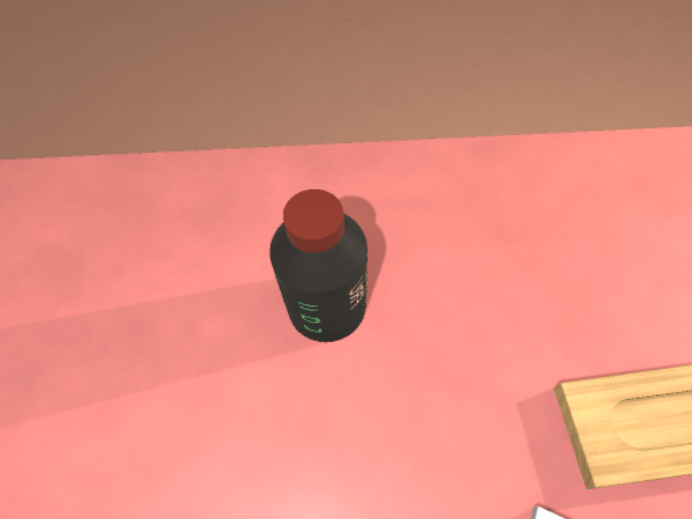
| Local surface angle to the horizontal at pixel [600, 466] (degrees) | 0° |
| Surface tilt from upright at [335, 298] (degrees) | 0° |
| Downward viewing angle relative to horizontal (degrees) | 62° |
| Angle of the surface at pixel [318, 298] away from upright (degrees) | 2° |
